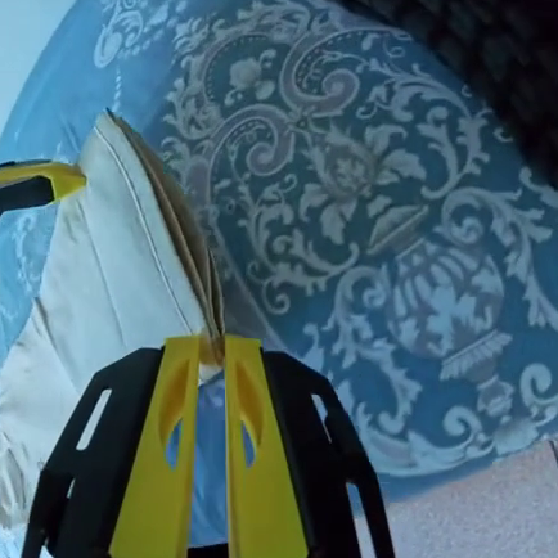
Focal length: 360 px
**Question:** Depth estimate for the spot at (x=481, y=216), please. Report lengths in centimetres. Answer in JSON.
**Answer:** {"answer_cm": 23.3}

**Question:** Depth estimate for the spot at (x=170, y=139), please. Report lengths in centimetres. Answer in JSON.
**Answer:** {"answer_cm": 41.4}

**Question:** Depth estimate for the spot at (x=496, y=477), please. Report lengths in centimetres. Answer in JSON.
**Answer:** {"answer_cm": 67.2}

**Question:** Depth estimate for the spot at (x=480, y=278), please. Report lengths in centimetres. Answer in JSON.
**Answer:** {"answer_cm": 22.8}

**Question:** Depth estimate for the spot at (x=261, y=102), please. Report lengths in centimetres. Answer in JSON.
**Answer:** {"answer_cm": 35.0}

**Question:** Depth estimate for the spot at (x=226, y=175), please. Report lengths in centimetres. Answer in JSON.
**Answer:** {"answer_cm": 36.0}

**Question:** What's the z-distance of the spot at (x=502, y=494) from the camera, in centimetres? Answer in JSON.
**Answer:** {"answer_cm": 65.7}

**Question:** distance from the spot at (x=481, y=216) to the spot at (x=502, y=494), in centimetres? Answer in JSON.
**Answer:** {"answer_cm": 76.3}

